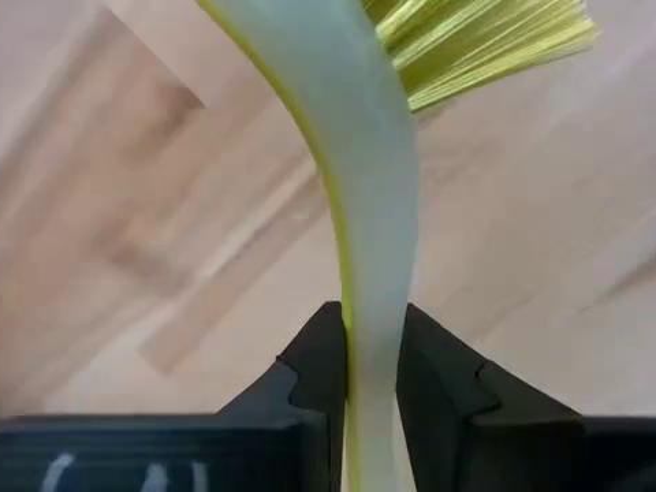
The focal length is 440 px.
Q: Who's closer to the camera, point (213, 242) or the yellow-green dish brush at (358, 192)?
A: The yellow-green dish brush at (358, 192).
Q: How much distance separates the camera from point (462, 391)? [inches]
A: About 2.5 in.
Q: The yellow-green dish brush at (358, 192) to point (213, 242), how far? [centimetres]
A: About 10.2 cm.
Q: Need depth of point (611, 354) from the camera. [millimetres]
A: About 171 mm.
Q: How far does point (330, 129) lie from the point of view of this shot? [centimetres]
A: About 8.0 cm.
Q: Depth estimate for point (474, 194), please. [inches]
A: About 6.2 in.
